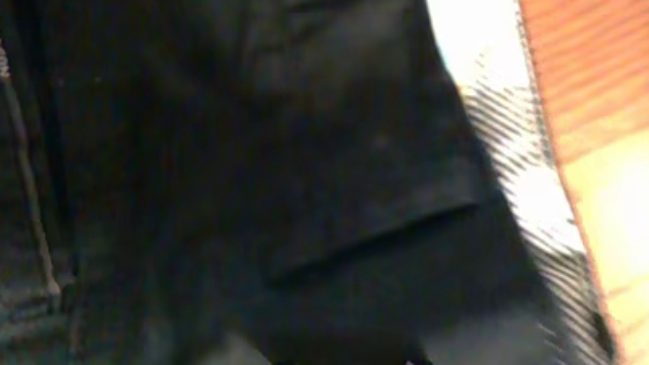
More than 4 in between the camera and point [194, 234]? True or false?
True.
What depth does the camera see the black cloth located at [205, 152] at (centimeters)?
16.9 cm.
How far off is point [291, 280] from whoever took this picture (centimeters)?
17.5 cm.
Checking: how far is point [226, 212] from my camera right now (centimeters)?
17.2 cm.
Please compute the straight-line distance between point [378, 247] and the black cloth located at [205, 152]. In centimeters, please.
6.6 cm.
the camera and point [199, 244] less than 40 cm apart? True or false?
True.
